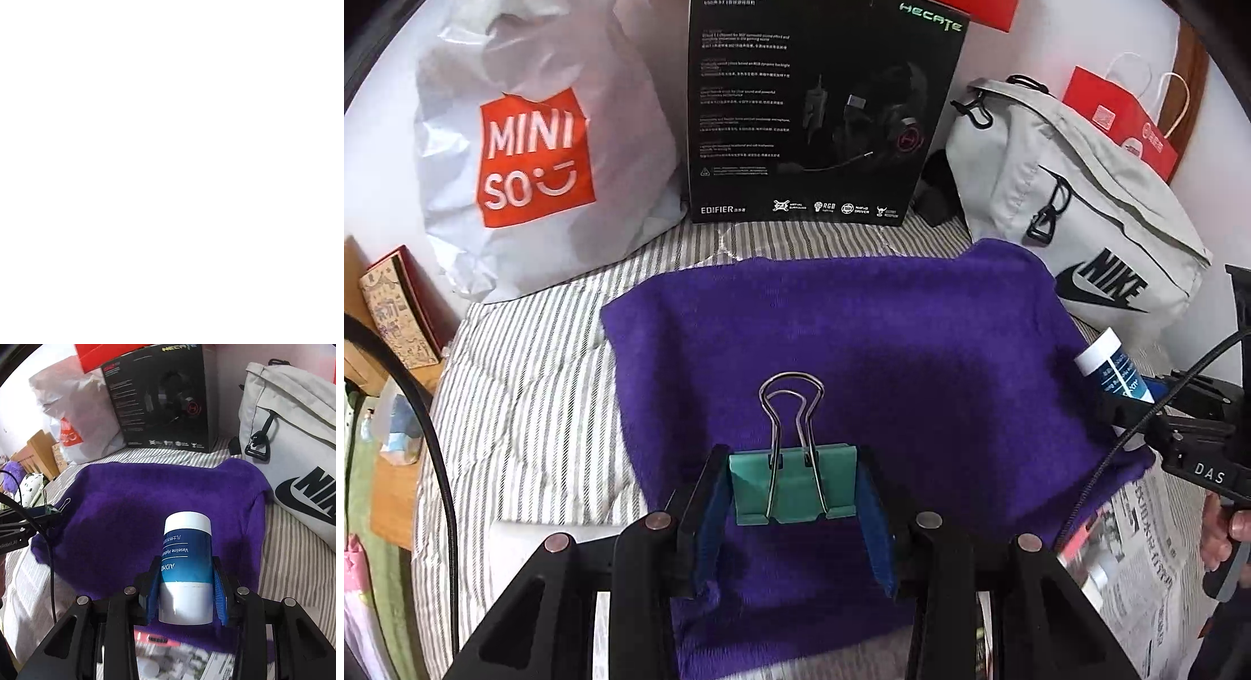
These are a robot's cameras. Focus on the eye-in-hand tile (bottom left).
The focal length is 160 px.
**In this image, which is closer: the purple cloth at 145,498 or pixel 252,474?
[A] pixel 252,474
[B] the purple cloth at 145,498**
A

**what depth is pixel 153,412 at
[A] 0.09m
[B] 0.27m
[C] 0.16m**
B

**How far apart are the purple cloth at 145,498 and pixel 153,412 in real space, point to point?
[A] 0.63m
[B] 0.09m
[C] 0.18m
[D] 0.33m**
C

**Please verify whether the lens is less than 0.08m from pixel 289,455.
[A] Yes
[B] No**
B

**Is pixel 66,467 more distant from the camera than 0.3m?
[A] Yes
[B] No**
A

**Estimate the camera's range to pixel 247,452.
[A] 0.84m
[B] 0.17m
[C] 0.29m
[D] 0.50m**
B

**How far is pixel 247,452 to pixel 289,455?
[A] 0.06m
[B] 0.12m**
A

